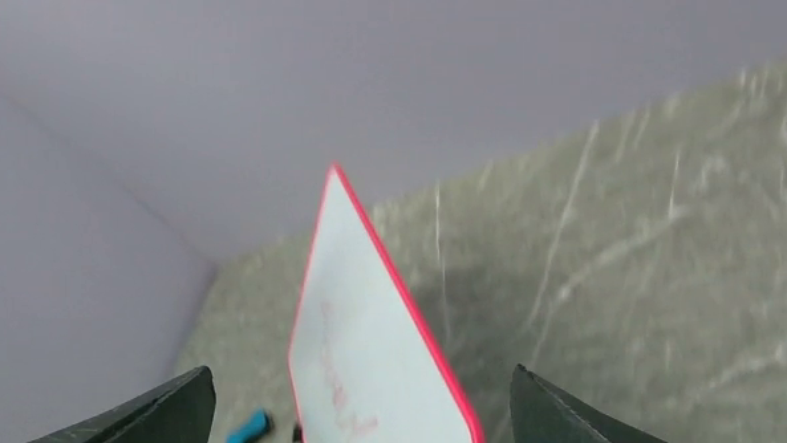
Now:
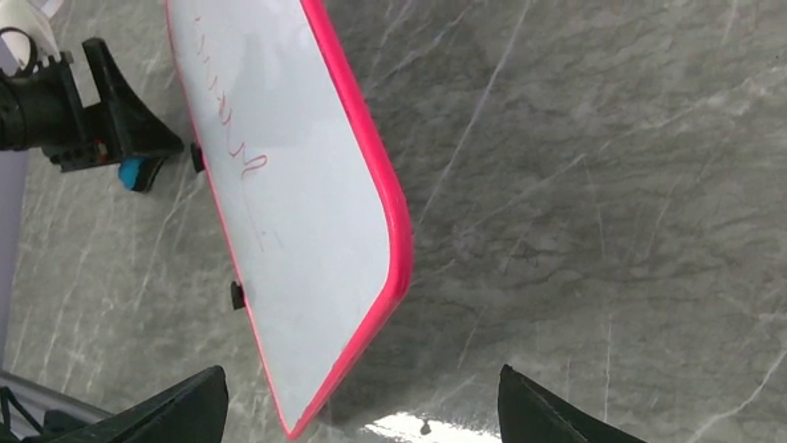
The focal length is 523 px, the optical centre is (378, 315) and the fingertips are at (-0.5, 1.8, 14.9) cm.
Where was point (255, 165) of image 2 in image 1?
[365, 429]
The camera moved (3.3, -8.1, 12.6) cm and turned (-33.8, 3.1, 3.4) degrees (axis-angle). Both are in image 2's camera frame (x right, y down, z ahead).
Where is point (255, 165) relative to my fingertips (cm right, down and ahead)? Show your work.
Match in image 1: (365, 429)
Lens distortion: small
Without the rotation = (365, 429) rotated by (33.8, -3.1, -3.4) degrees = (332, 110)
Disparity in x = 332 - 255 = 77 px
Pixels from centre = 332 - 378 = -46 px
Depth = (focal length × move right - pixels from centre × move ahead) / disparity = (523 × 3.3 - (-46) × 12.6) / 77 = (1725.9 - (-579.6)) / 77 = 2305.5 / 77 = 29.9 cm
Right of the camera = (x - centre x) × depth / focal length = (255 - 378) × 29.9 / 523 = -7.0 cm
Down from the camera = (y - centre y) × depth / focal length = (165 - 315) × 29.9 / 523 = -8.6 cm
Offset = (right, down, depth) - fingertips = (-7.0, -8.6, 29.9) - (-0.5, 1.8, 14.9) = (-6.5, -10.4, 15.0) cm
Between the fingers? no
